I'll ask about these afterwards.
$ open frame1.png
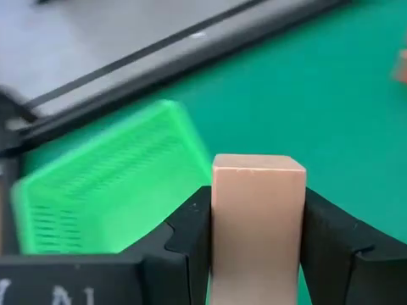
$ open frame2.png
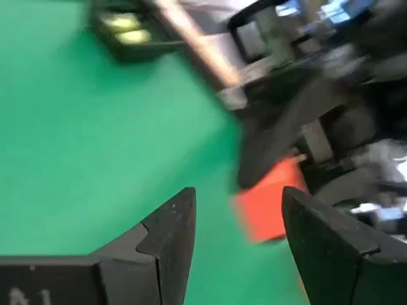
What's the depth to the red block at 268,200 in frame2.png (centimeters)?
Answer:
13.5 cm
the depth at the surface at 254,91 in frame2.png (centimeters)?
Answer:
18.2 cm
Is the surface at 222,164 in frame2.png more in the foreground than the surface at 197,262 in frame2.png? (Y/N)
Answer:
N
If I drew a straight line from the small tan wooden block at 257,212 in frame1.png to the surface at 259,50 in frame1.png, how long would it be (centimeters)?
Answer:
27.6 cm
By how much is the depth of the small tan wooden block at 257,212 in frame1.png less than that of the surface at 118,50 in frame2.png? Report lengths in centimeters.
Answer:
34.3 cm
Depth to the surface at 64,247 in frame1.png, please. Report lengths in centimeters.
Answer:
24.6 cm
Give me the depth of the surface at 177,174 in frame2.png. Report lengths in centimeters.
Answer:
38.4 cm
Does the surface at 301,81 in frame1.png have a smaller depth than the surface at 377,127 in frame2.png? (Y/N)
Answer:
N
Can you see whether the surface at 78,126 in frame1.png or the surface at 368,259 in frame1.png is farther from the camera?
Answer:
the surface at 78,126 in frame1.png
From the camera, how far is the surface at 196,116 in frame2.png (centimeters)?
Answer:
49.4 cm
